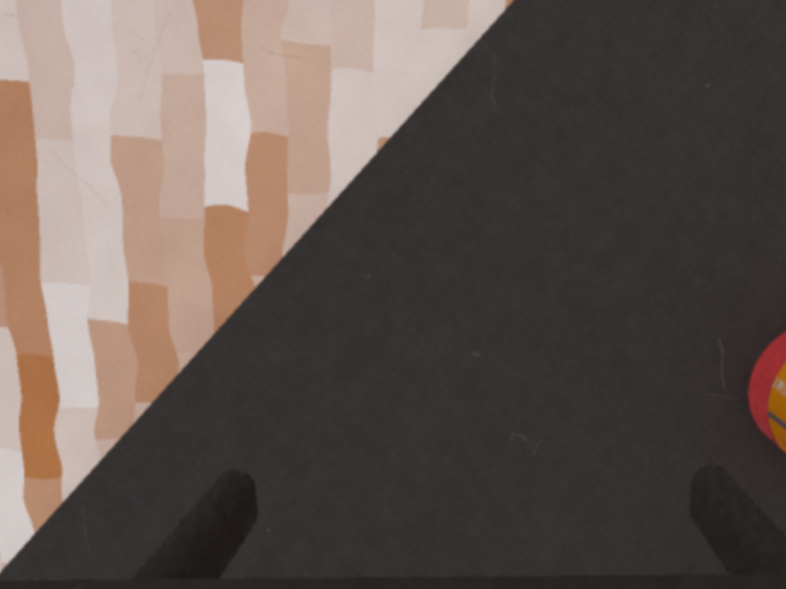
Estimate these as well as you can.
Is point <560, 565> located on the left relative to the gripper in this image?
Answer: no
Guess how far point <665, 315> is from the lens. In cm, please. Reply in plain English.
Answer: From where the picture was taken, point <665, 315> is about 21.7 centimeters away.
Gripper-to-point <665, 315> alignment offset, please. In cm, please. Reply in plain English.
Answer: The in-plane displacement between the gripper axis and point <665, 315> amounts to 7.1 centimeters to the right and 1.2 centimeters up.
What's the camera's distance to point <560, 565>? In cm, please. Reply in plain English.
Answer: Point <560, 565> is at a depth of 23.9 centimeters.
Should the gripper go up or down in the onboard camera view so it's aimed squarely at point <560, 565>? Reply in plain English.
Answer: For the jaws to point directly at point <560, 565>, the camera frame direction is down.
